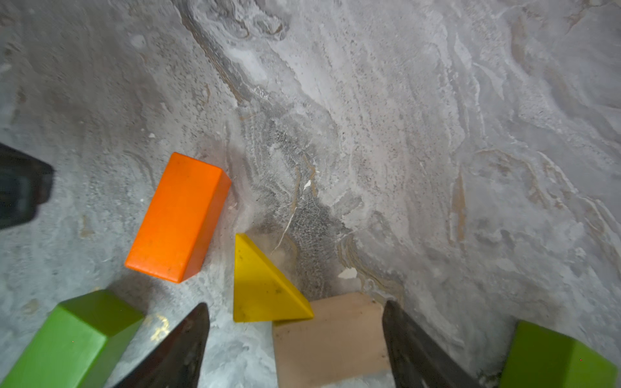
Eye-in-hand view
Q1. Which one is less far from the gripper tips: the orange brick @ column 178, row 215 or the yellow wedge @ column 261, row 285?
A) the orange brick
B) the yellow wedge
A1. B) the yellow wedge

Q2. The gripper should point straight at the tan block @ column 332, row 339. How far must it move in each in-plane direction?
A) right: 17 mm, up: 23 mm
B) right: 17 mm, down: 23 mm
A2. B) right: 17 mm, down: 23 mm

